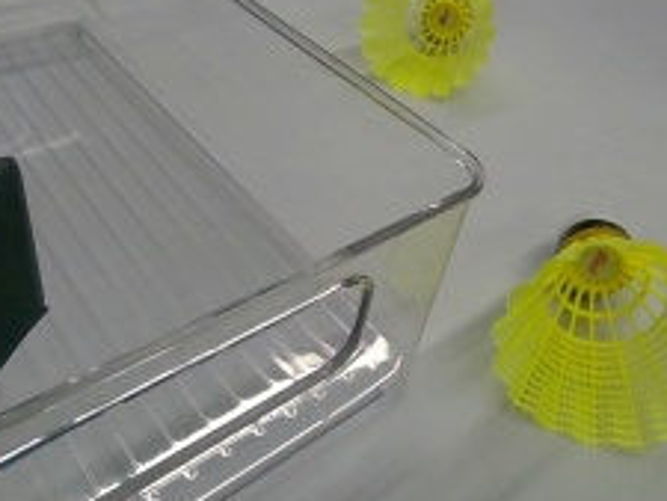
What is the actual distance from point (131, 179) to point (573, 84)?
9.35 inches

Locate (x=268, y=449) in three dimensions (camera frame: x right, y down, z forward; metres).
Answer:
(-0.017, 0.053, 0.174)

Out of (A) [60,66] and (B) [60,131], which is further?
(A) [60,66]

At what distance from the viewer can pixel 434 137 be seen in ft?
0.495

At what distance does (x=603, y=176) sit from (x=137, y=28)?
0.691 ft

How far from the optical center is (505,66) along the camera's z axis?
1.143 feet

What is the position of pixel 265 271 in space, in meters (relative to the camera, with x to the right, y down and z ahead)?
(-0.023, 0.007, 0.219)

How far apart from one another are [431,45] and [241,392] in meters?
0.199

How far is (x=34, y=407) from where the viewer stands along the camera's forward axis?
0.302 ft

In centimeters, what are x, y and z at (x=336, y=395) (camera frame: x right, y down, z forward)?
(0.1, 4.2, 18.8)

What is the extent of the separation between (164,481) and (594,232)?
0.504ft

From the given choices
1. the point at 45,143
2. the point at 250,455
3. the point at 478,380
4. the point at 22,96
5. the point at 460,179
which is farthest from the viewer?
the point at 22,96

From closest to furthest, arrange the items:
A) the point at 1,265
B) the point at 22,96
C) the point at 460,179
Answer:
the point at 1,265 → the point at 460,179 → the point at 22,96

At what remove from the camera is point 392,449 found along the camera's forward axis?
179 mm

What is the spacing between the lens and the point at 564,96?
13.13 inches

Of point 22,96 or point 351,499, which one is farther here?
point 22,96

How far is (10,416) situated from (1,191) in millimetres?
28

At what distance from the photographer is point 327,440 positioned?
7.02 inches

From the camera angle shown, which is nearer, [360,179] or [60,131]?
[360,179]

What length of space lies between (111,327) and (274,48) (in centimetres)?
9.7

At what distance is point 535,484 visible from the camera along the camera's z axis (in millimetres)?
177

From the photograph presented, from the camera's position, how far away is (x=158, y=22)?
0.795 ft

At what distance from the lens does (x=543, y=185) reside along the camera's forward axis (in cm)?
27.5
